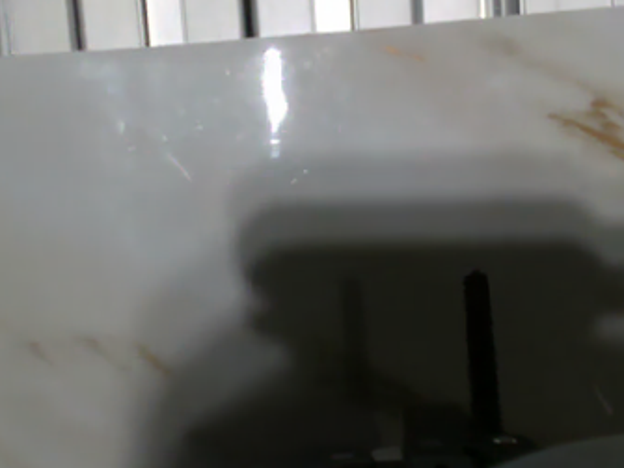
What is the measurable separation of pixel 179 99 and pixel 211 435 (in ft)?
0.308

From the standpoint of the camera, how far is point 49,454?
23.4 centimetres

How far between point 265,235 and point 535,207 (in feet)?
0.248

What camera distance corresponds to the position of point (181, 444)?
23.6 centimetres

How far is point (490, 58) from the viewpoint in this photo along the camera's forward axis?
0.232m

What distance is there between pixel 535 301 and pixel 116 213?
11.9 centimetres

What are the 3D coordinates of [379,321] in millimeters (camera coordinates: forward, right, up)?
(236, 19, -25)

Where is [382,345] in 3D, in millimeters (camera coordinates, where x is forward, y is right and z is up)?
(237, 20, -31)

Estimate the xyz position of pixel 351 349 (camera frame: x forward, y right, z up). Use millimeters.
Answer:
(236, 11, -32)

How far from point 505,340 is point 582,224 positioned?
0.126 ft

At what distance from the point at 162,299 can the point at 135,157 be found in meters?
0.040

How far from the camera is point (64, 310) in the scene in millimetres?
231

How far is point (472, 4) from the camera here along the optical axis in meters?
0.231

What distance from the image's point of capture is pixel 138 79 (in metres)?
0.227

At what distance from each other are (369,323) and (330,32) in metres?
0.081

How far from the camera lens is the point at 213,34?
0.228 meters

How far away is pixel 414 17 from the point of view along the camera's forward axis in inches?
9.06

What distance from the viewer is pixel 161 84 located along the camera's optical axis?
0.228 meters
